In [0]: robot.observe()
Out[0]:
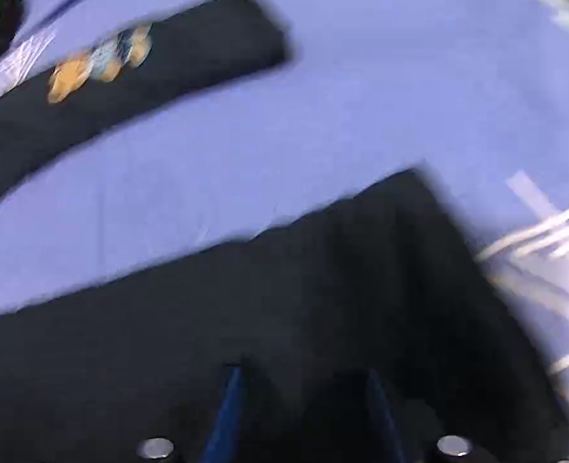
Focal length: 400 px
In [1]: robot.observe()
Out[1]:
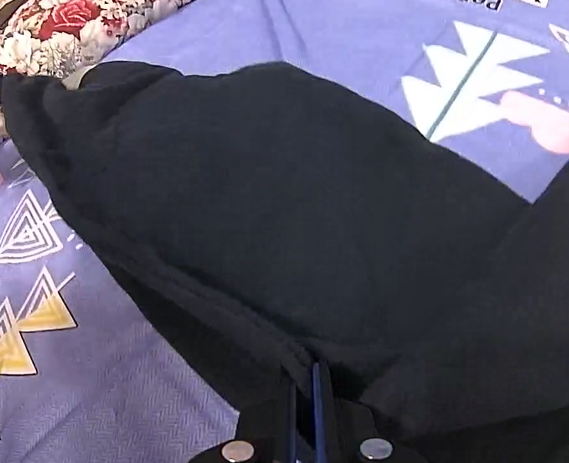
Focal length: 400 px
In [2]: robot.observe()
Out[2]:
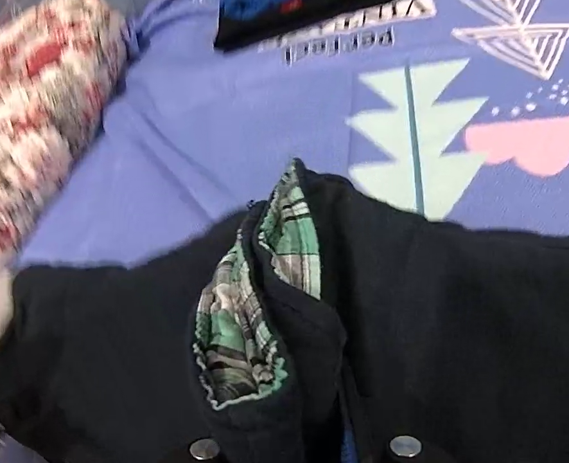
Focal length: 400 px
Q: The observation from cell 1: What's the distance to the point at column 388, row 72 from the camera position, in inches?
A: That's 10.9 in.
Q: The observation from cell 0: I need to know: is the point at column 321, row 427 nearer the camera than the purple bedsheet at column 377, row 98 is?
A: Yes
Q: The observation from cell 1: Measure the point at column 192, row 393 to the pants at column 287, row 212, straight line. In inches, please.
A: I'd say 3.6 in.
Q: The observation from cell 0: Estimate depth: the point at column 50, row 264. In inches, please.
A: The camera is 6.9 in from the point at column 50, row 264.
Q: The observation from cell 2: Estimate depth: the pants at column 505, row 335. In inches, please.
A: Somewhere near 4.4 in.
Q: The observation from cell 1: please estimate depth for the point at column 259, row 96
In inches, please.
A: The point at column 259, row 96 sits about 9.0 in away.
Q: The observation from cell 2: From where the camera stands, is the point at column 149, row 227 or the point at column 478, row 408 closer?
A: That's the point at column 478, row 408.
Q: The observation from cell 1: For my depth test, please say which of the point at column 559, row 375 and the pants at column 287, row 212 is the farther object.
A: The pants at column 287, row 212 sit farther back.
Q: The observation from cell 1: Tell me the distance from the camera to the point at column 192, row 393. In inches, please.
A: 6.2 in.
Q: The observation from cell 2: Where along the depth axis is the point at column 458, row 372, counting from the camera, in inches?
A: It's 4.4 in away.
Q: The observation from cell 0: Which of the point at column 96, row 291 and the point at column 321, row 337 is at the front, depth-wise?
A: The point at column 321, row 337 is closer to the camera.
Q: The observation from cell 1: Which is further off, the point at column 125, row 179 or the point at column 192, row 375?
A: The point at column 125, row 179 is deeper.
